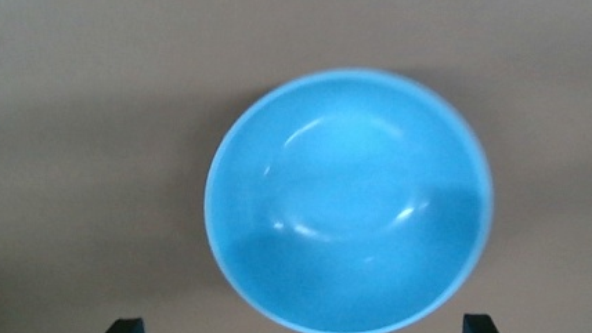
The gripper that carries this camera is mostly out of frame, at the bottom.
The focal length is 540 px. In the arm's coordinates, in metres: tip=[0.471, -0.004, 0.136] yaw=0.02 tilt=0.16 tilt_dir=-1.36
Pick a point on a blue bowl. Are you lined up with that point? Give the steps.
Blue bowl: pixel (350, 194)
Going straight down, the gripper lands at: (313, 184)
Gap right in the image ≈ 0.020 m
Gap up in the image ≈ -0.006 m
Image right, in the arm's axes = (cos(yaw), sin(yaw)) = (cos(0.02), sin(0.02)) = (1.000, 0.020)
Image up, in the arm's axes = (-sin(yaw), cos(yaw)) = (-0.020, 1.000)
Move = gap right × image right + gap up × image up = 0.020 × (1.000, 0.020) + (-0.006) × (-0.020, 1.000) = (0.020, -0.006) m
Goal = tip + move = (0.471, -0.004) + (0.020, -0.006) = (0.491, -0.010) m
Distance to move = √(0.020² + (-0.006)²) = 0.021 m
Lined up (within 0.02 m)? 0.021 ≥ 0.02, so no
